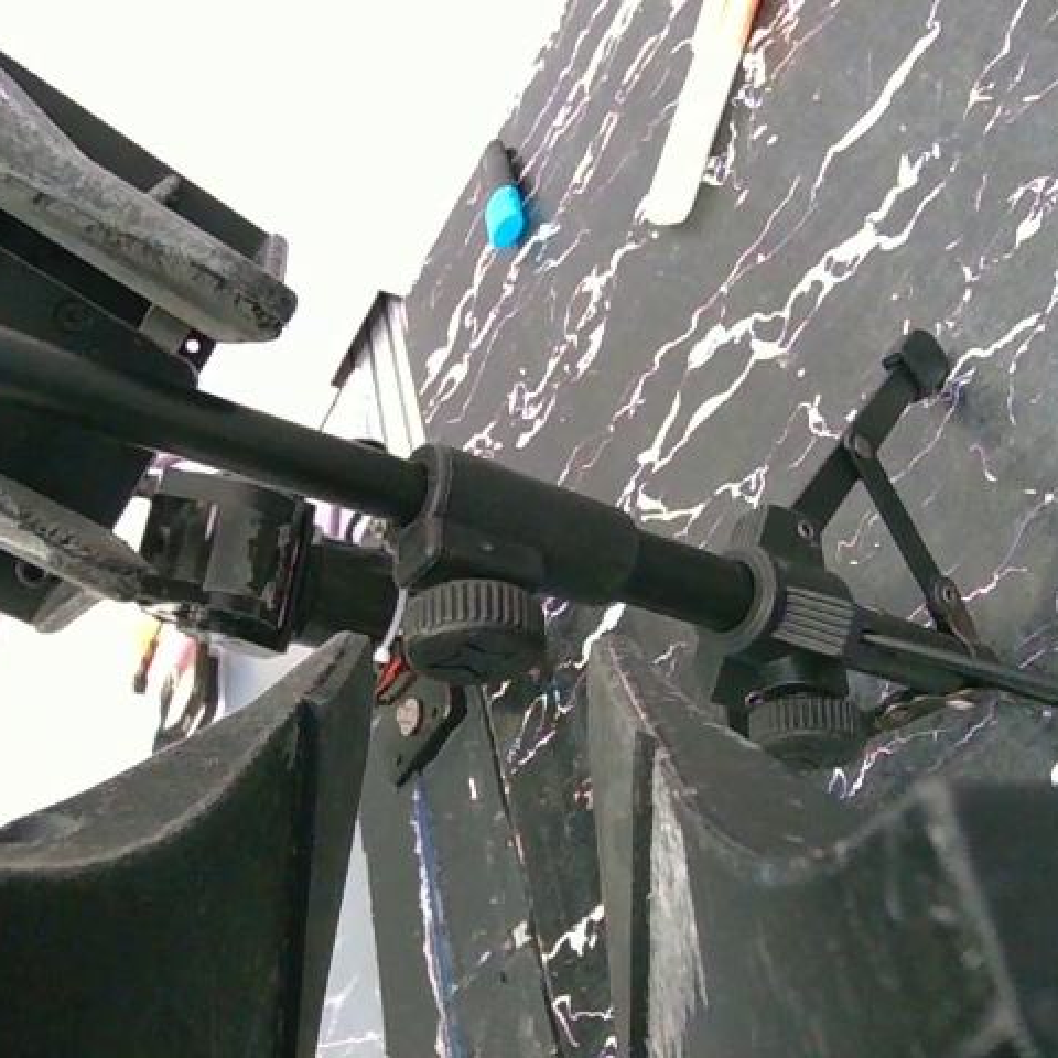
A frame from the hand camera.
In the photo, is the round clamp knob at 472,618 right or left of the white stick at 713,76?
Left
Vertical direction only, in the image: which way is the round clamp knob at 472,618 from the white stick at 713,76, up or down?
Down
If a person carried the white stick at 713,76 to the round clamp knob at 472,618, would they be moving it farther from the camera or closer to the camera?
Closer
I'm curious, is the round clamp knob at 472,618 wider than 1 cm? Reply YES or NO.
YES
